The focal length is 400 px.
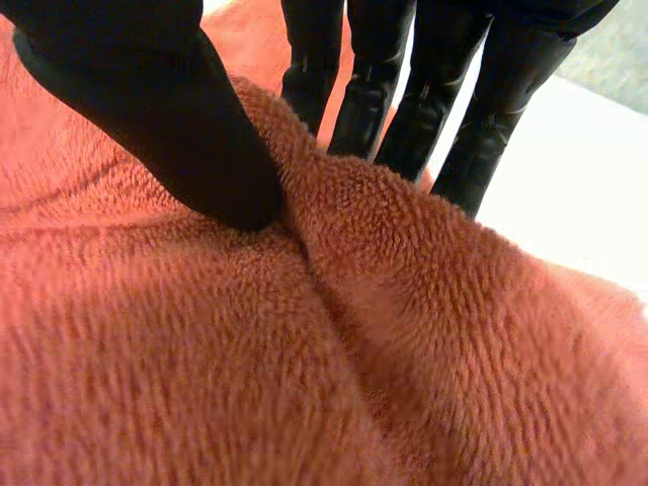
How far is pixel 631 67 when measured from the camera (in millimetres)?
492

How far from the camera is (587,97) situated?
0.480m

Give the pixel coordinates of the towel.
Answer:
(304, 343)

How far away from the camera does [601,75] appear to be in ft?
1.695

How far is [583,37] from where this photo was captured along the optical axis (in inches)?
20.57

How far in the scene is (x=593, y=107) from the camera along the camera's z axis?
451 mm

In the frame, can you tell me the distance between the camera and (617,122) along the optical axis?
0.429 m
